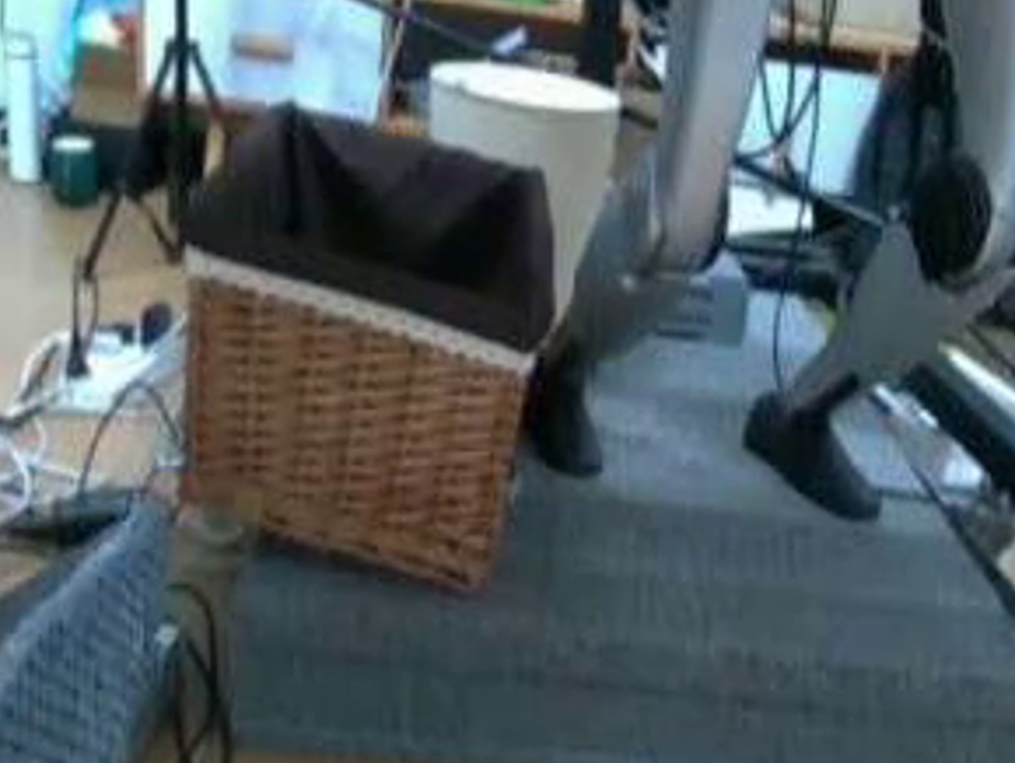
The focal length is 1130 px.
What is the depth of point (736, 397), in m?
1.515
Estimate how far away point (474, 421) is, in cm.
99.0
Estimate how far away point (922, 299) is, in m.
1.164
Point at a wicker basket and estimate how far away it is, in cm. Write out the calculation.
Position in the image: (355, 425)
Edge pixels: (189, 378), (508, 473)
Size in the image = sqrt((508 - 189)**2 + (473 - 378)**2) = 333 px
Real size ~ 28.4 cm
Depth = focal length * real size / size in the image = 1130 * 28.4 / 333 = 96.4 cm
